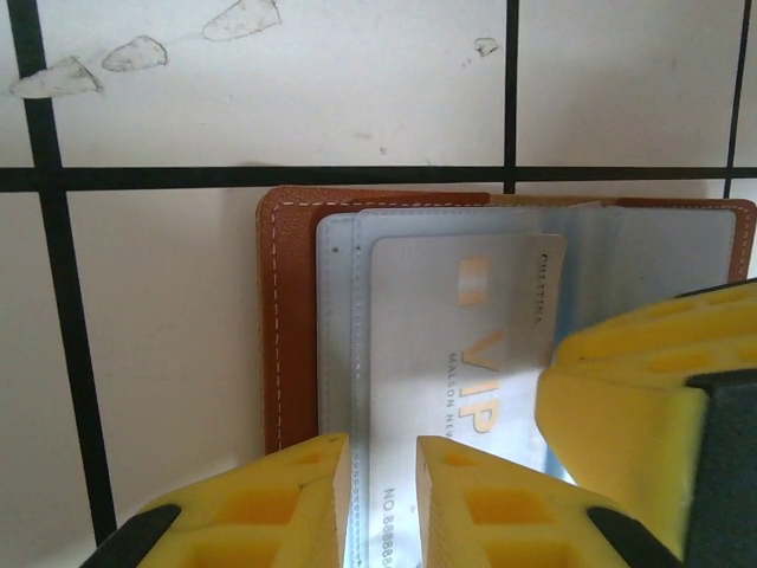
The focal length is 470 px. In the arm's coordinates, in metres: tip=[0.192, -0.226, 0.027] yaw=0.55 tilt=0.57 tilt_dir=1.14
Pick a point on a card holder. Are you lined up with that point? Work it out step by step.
Card holder: at (290, 320)
Spot straight below the gripper: (362, 437)
Error right in the image ≈ -0.015 m
Error up in the image ≈ 0.028 m
Image right, in the arm's axes = (cos(yaw), sin(yaw)) = (cos(0.55), sin(0.55)) = (0.853, 0.523)
Image up, in the arm's axes = (-sin(yaw), cos(yaw)) = (-0.523, 0.853)
Move = error right × image right + error up × image up = -0.015 × (0.853, 0.523) + 0.028 × (-0.523, 0.853) = (-0.027, 0.016) m
Goal = tip + move = (0.192, -0.226) + (-0.027, 0.016) = (0.165, -0.210) m
Distance to move = √((-0.027)² + 0.016²) = 0.031 m
Lined up (within 0.02 m)? 0.031 ≥ 0.02, so no
